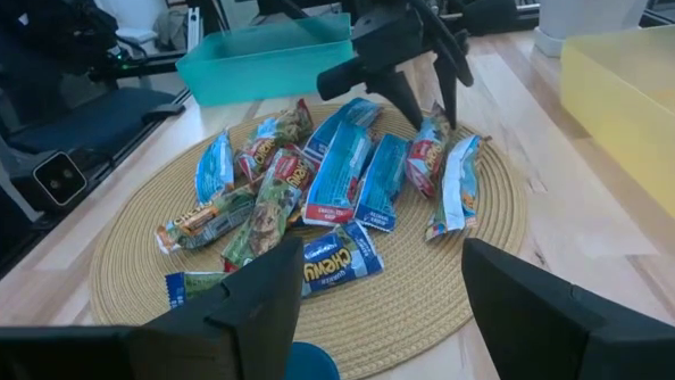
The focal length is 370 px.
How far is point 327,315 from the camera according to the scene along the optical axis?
0.23 meters

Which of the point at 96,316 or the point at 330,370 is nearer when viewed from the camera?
the point at 330,370

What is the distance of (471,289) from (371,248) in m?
0.15

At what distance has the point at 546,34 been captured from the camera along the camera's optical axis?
1.727 feet

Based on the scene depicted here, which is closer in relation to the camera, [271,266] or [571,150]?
[271,266]

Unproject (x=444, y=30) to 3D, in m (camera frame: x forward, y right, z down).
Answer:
(0.304, 0.090, -0.133)

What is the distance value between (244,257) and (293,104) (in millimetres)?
327

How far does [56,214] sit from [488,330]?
460 mm

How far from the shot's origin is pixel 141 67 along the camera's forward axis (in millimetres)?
771

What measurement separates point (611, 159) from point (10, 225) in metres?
0.58

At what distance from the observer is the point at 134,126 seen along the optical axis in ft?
1.83

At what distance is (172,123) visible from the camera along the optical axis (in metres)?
0.55

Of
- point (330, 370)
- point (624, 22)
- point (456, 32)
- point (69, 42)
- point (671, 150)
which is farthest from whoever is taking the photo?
point (69, 42)

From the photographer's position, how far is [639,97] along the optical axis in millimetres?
267

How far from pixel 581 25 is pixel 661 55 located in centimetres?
12.8

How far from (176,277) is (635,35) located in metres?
0.49

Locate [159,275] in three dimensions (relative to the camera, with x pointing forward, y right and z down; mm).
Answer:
(284, -135, 65)

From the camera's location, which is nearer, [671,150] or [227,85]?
[671,150]

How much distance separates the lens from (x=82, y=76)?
73.5 centimetres

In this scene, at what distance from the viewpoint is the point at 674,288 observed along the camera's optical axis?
207 millimetres

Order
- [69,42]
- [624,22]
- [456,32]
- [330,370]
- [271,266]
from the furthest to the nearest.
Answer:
[69,42] > [624,22] > [456,32] > [330,370] > [271,266]

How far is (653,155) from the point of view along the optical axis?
0.26m

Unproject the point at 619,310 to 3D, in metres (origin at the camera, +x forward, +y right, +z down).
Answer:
(0.064, 0.050, 0.021)
